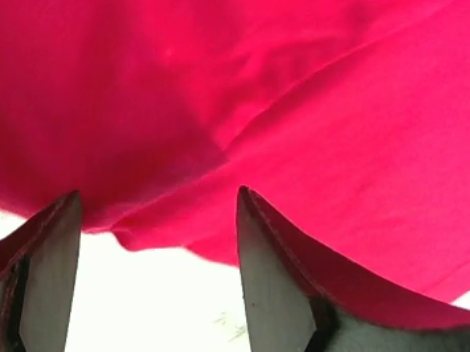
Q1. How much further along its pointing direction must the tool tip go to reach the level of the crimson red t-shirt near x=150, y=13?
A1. Approx. 0.8 inches.

